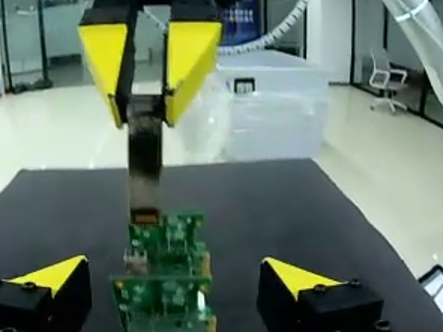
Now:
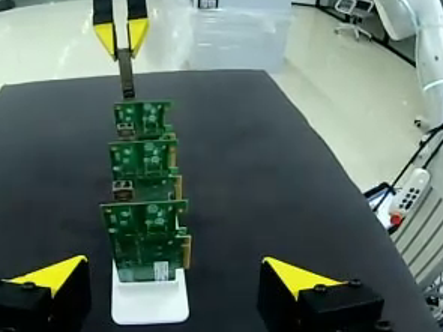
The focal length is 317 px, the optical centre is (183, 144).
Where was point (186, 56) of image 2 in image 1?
[223, 143]
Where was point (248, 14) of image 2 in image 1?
[285, 96]
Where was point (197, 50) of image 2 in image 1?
[233, 136]
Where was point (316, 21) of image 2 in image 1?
[351, 99]
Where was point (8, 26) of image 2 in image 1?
[45, 106]
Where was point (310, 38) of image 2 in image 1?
[346, 117]
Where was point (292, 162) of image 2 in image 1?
[350, 270]
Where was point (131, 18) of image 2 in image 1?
moved
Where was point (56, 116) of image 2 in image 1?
[74, 211]
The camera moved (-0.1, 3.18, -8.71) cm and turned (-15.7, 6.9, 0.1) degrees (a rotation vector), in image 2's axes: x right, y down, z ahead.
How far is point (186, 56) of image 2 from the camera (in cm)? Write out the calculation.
Same point in image 1: (223, 143)
Lens distortion: small
Corrected for the turn = (223, 143) rotated by (15.7, -6.9, -0.1) degrees = (185, 54)
Disparity in y = 54 - 56 = -2 px, too small to triangulate
Depth by eye ~ 252.4 cm
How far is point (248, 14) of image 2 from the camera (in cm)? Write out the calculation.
Same point in image 1: (285, 96)
Lens distortion: too large to triangulate
Depth by eye ~ 234.8 cm
